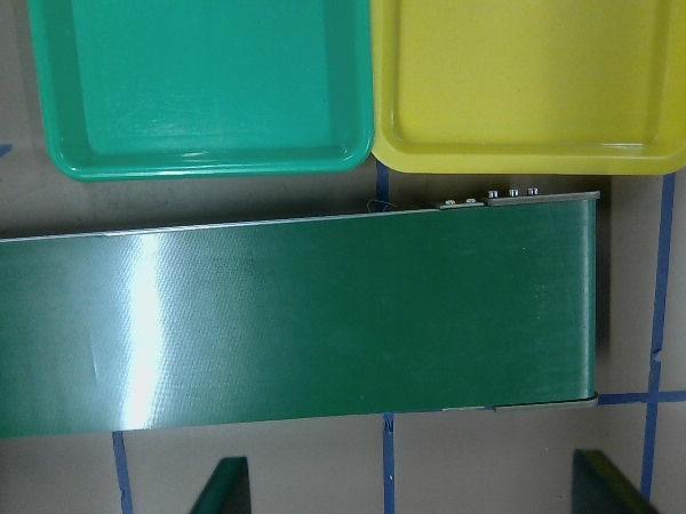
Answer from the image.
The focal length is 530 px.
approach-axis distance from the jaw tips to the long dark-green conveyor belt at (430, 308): 0.231 m
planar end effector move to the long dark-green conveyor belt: 0.033 m to the right, 0.011 m up
